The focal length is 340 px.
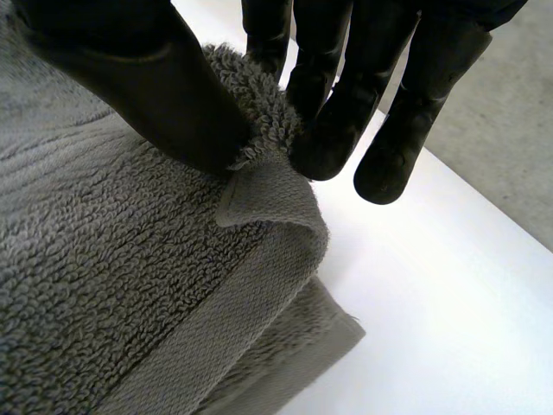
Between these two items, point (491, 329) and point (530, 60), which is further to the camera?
point (530, 60)

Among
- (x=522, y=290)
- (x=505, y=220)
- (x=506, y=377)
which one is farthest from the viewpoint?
(x=505, y=220)

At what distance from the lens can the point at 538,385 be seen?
0.256 metres

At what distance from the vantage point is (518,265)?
399 mm

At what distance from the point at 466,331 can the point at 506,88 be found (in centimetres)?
37.2

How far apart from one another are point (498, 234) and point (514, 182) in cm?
10.3

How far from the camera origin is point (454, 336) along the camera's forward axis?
0.253 m

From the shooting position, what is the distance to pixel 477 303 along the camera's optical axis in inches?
11.82

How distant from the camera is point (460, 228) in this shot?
1.349 feet

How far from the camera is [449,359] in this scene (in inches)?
9.24

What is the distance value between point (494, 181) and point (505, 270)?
187mm

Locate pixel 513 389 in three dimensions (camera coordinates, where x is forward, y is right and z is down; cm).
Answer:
(23.9, 17.0, 13.1)

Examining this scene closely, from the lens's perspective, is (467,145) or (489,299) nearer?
(489,299)

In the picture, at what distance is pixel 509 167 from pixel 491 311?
0.287m

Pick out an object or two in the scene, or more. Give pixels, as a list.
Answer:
- table (449, 328)

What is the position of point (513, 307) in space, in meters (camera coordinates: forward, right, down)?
(0.322, 0.230, 0.098)

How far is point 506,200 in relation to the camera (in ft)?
1.662

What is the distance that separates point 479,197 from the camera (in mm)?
510
